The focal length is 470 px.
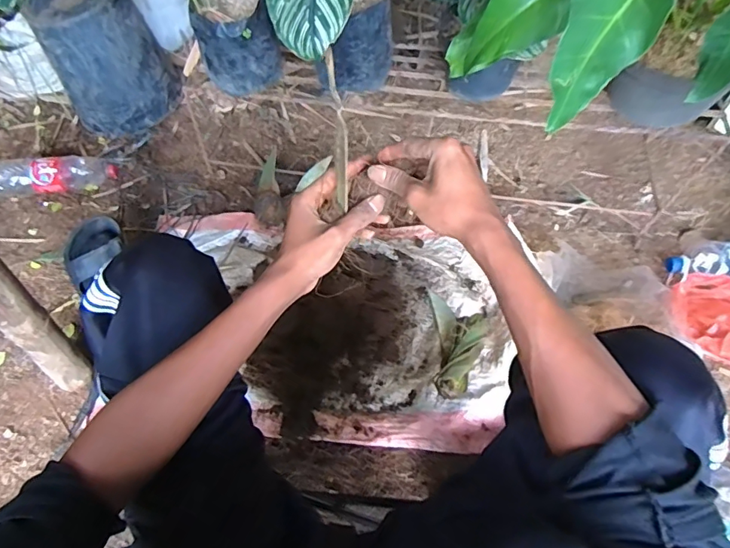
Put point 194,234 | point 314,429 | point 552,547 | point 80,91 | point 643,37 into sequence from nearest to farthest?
point 552,547
point 643,37
point 314,429
point 194,234
point 80,91

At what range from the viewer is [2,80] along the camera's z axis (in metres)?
1.285

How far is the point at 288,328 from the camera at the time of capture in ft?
2.786

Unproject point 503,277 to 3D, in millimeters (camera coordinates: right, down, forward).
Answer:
(108, 3, 387)

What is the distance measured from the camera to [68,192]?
1.178 metres

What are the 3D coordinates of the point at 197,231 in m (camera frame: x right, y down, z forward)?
(-0.392, -0.098, 1.073)

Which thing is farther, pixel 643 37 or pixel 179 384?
pixel 643 37

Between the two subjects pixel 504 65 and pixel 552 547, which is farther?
pixel 504 65

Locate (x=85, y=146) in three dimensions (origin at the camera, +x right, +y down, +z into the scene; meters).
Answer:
(-0.821, -0.373, 1.320)

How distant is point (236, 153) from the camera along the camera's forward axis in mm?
1274

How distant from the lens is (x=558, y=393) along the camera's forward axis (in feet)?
1.146

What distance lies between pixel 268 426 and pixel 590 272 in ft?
2.481

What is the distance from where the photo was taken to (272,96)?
1.365m

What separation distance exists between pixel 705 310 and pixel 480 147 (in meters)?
0.617

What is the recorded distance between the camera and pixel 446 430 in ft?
2.802

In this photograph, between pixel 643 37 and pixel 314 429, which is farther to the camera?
pixel 314 429

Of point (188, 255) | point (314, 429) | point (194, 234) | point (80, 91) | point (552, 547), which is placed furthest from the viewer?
point (80, 91)

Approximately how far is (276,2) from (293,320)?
51.4 cm

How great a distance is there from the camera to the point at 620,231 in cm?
114.2

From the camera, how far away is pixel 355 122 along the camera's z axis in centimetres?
133.6

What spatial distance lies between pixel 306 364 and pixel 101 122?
0.959 m

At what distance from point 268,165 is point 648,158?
36.48 inches

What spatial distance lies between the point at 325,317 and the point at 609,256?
0.670 metres
